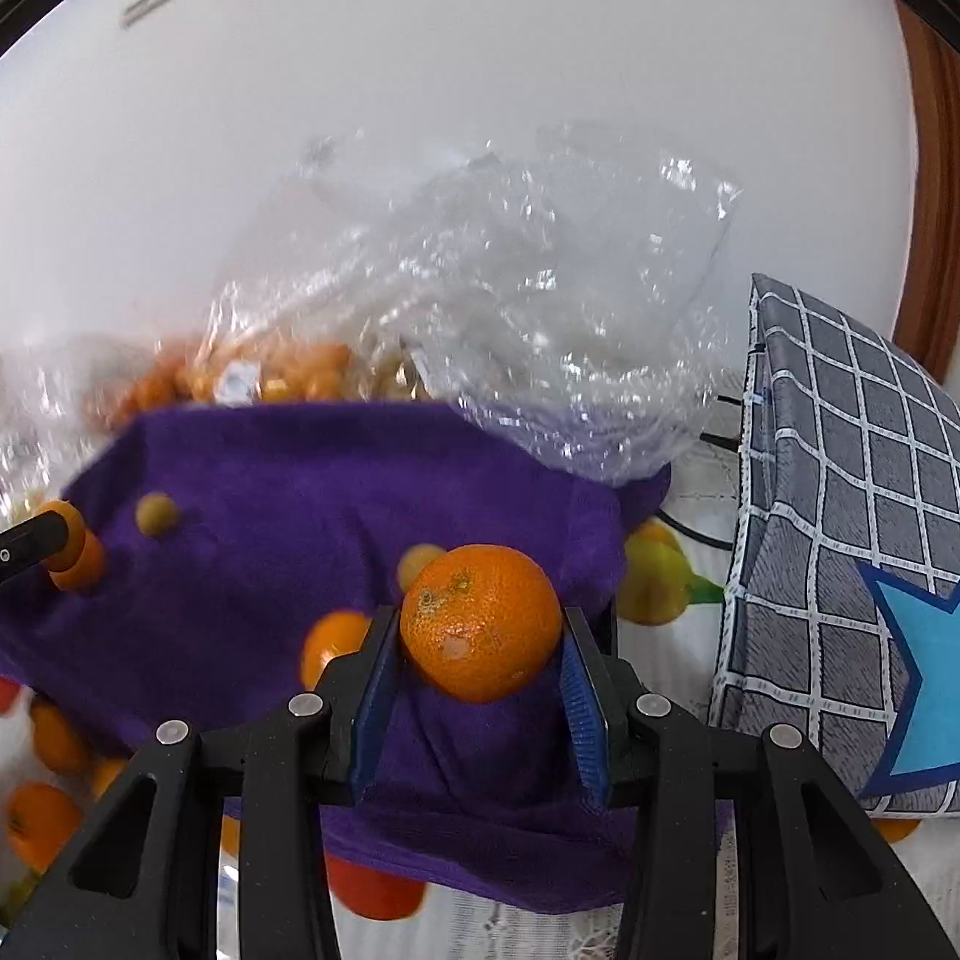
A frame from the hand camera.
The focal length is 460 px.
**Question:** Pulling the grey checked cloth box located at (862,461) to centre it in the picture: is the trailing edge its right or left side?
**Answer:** Right

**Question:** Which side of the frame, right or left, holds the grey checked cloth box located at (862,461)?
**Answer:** Right

